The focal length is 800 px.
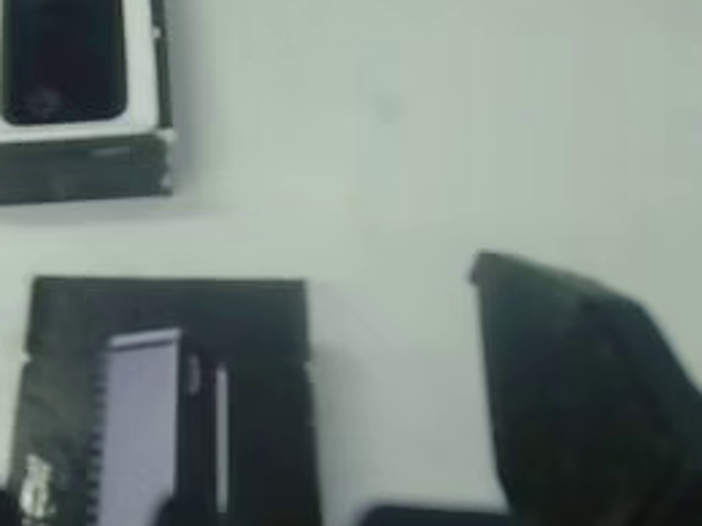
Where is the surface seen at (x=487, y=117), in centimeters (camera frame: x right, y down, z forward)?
(3.3, -3.6, 22.4)

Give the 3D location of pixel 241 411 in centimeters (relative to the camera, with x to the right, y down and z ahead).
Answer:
(-1.9, 2.8, 14.8)

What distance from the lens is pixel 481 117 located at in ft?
0.736

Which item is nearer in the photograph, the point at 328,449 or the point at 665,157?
the point at 328,449

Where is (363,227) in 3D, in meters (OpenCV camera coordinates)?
(0.002, -0.008, 0.201)

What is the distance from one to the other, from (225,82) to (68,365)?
101 millimetres

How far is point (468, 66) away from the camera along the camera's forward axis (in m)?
0.232

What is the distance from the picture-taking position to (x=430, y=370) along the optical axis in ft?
0.606

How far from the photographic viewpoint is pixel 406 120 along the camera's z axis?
0.722 ft

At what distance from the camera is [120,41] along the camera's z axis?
19.0 centimetres

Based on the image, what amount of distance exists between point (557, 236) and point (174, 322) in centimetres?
9.8

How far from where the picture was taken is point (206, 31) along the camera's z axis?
8.83 inches

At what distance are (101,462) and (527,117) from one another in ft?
0.472

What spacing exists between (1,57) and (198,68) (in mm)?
55

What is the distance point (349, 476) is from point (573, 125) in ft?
0.364

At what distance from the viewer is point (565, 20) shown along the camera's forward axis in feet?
0.805

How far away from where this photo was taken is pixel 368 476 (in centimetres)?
16.9

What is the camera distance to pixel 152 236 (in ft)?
0.617

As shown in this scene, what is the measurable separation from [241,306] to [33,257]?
58mm
